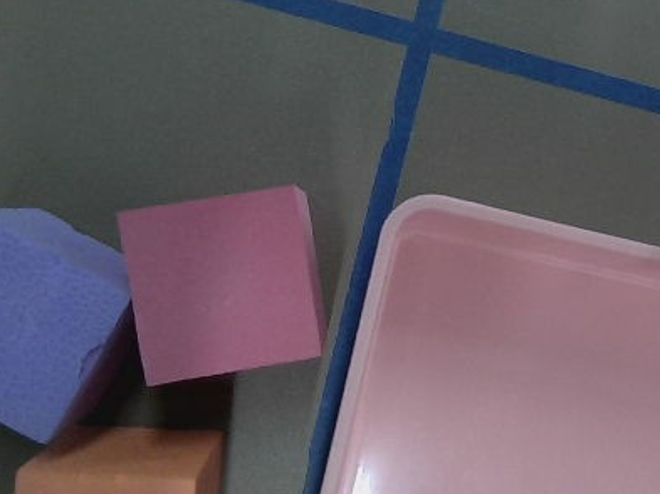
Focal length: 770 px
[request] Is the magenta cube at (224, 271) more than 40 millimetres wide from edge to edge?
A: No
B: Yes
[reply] B
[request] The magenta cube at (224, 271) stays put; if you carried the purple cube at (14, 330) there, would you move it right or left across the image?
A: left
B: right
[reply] B
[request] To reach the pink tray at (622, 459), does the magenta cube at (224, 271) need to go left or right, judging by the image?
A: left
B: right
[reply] B
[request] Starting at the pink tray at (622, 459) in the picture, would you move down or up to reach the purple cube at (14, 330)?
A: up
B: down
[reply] A
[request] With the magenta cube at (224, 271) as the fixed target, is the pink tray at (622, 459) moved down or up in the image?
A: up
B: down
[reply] A
